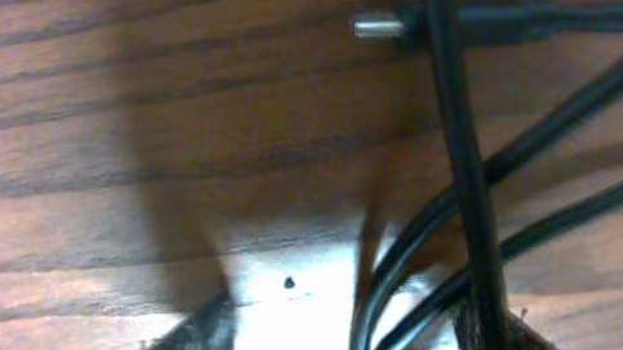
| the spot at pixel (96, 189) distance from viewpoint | 91 millimetres. |
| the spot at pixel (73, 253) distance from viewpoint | 95 millimetres. |
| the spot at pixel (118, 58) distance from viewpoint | 82 millimetres. |
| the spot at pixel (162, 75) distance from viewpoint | 83 millimetres. |
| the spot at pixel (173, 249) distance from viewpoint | 95 millimetres. |
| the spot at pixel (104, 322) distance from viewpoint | 102 millimetres. |
